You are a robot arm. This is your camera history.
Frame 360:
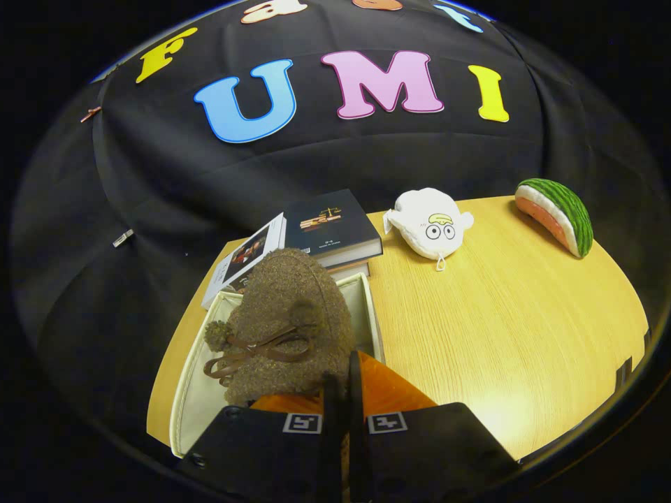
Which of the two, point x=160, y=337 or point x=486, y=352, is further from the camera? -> Point x=160, y=337 lies farther out.
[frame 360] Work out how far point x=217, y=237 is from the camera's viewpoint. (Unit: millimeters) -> About 799 millimeters.
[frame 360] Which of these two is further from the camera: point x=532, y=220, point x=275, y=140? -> Point x=275, y=140 lies farther out.
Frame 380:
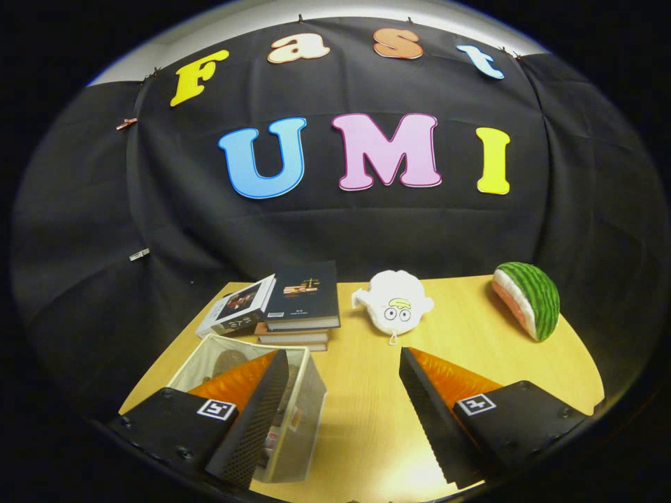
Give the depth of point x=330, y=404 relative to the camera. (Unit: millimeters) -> 341 millimeters.
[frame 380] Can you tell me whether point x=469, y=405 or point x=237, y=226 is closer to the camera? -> It looks like point x=469, y=405 is nearer.
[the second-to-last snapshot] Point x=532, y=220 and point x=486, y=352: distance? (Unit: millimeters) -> They're about 480 millimeters apart.
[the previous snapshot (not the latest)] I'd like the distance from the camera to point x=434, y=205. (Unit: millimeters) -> 436 millimeters or so.
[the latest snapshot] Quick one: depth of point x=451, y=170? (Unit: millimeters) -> The depth is 692 millimeters.
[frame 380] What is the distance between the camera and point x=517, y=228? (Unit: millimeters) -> Roughly 752 millimeters from the viewpoint.
